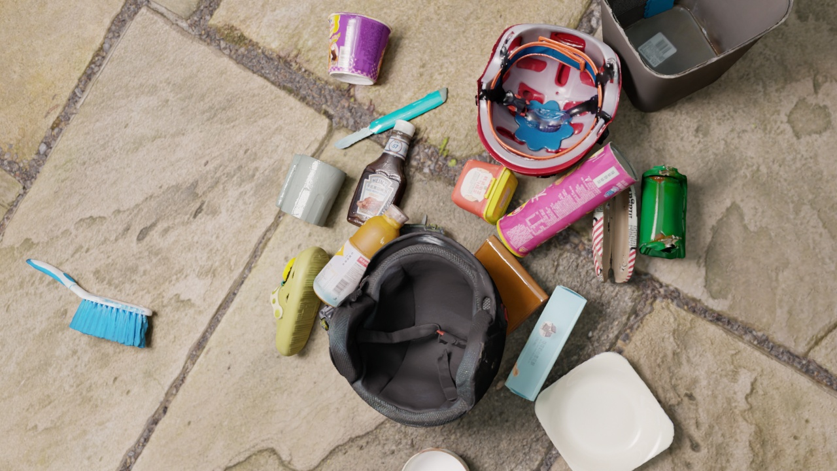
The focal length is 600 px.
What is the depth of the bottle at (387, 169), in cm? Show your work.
Opposite edges: (400, 119), (358, 226)
Actual span ~ 19.6 cm
Span in pixels = sqrt((400 - 358)**2 + (226 - 119)**2) = 115 px
Distance from the camera = focal length * actual span / span in pixels = 600 * 19.6 / 115 = 102.3 cm
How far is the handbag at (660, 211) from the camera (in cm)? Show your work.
Opposite edges: (664, 165), (661, 257)
Actual span ~ 13.6 cm
Span in pixels = sqrt((664 - 661)**2 + (257 - 165)**2) = 92 px
Distance from the camera = focal length * actual span / span in pixels = 600 * 13.6 / 92 = 88.7 cm
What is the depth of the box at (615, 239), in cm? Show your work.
Opposite edges: (620, 192), (620, 283)
Actual span ~ 13.9 cm
Span in pixels = 283 - 192 = 91 px
Distance from the camera = focal length * actual span / span in pixels = 600 * 13.9 / 91 = 91.6 cm
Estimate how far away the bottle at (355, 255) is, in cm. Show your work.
Opposite edges: (399, 208), (320, 299)
Actual span ~ 19.4 cm
Span in pixels = sqrt((399 - 320)**2 + (299 - 208)**2) = 121 px
Distance from the camera = focal length * actual span / span in pixels = 600 * 19.4 / 121 = 96.2 cm
